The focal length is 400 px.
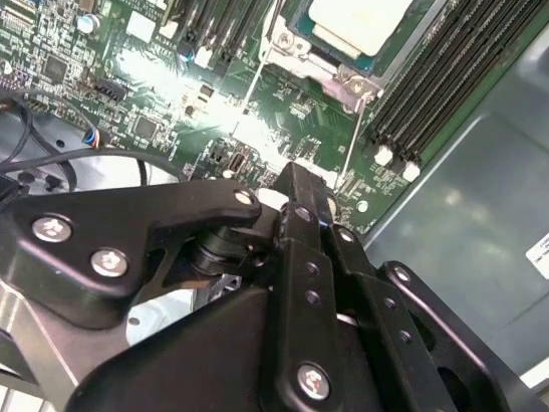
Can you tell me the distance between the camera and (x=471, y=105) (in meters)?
0.232

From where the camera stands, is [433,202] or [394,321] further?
[433,202]

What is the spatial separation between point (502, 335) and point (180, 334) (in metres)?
0.133

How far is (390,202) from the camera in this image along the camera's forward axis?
0.881ft

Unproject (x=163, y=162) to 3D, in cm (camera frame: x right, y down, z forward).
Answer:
(-6.9, -2.7, 24.7)

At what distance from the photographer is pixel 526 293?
5.94 inches

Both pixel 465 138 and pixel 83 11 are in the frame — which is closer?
pixel 83 11

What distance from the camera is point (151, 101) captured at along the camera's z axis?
0.779ft

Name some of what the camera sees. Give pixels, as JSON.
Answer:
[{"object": "thin wire lever", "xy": [353, 137]}]

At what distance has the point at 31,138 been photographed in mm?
248

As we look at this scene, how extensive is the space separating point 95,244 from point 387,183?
0.720 ft

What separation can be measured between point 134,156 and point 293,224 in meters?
0.164

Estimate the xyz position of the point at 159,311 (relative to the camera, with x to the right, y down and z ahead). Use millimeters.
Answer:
(-62, 56, 212)

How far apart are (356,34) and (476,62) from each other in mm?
70

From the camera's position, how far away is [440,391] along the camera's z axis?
0.074 meters

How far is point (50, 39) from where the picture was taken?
220 millimetres

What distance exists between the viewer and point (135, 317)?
0.215 metres

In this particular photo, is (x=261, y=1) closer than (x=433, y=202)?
Yes
